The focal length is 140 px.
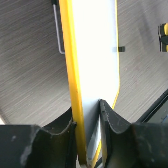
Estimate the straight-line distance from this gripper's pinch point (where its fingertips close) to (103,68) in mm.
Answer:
43

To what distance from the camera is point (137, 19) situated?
376mm

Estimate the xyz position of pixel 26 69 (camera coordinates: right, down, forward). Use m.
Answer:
(-0.111, -0.028, 0.274)

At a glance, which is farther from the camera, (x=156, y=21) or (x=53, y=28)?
(x=156, y=21)

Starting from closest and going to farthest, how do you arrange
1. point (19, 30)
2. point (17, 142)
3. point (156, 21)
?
point (17, 142) < point (19, 30) < point (156, 21)

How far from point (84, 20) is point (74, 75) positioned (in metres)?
0.045

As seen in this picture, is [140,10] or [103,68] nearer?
[103,68]

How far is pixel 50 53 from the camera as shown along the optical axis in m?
0.289

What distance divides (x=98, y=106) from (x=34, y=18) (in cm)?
22.4

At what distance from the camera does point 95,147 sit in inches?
4.88

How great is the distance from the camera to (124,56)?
37.5 cm

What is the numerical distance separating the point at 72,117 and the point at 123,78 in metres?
0.315

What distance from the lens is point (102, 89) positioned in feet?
0.509

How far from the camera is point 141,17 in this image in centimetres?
38.1

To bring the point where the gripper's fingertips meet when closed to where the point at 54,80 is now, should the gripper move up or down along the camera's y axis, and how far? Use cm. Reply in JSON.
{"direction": "up", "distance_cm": 2.6}

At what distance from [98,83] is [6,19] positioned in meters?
0.217

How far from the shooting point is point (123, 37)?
365mm

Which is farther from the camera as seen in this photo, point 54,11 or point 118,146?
point 54,11

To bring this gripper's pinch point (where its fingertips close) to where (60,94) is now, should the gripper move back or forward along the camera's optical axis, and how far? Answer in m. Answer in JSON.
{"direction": "forward", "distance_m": 0.163}

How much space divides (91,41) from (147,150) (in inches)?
4.11

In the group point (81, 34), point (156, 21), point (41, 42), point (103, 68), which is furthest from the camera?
point (156, 21)

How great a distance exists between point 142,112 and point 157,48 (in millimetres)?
215

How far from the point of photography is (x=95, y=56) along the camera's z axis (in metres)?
0.127

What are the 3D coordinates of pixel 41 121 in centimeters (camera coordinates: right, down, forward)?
(-9.2, 8.0, 30.2)

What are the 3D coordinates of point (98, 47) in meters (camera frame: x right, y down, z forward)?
(0.016, -0.038, 0.144)

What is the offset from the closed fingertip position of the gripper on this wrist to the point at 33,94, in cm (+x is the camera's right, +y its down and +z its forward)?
(-11.1, 0.2, 13.8)

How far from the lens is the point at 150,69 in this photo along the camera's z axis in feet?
1.414
